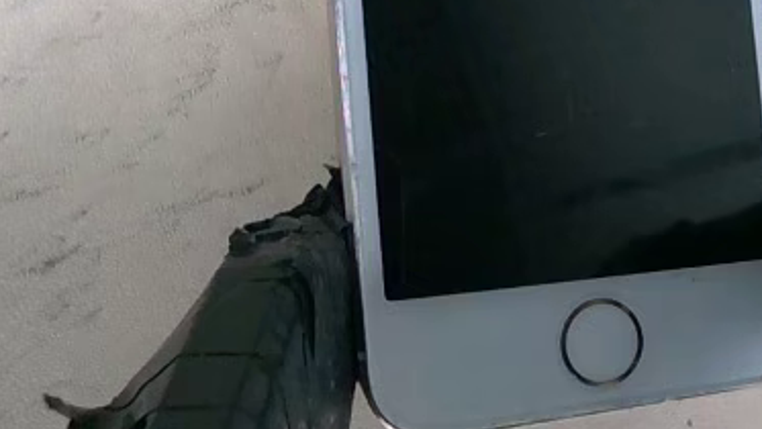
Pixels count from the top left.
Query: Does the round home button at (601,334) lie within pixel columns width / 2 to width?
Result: yes
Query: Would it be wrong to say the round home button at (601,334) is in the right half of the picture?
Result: no
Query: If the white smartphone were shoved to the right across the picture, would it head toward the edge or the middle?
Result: the edge
